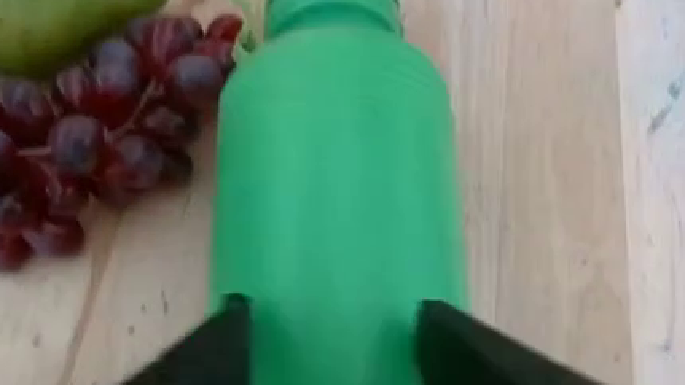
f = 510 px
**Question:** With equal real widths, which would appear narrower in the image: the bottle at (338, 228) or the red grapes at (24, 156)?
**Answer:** the red grapes

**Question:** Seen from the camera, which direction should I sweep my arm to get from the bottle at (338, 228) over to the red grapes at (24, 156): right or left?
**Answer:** left

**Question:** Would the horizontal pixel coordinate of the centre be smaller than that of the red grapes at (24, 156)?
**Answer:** no

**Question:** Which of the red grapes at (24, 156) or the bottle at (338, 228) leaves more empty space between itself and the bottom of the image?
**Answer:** the red grapes

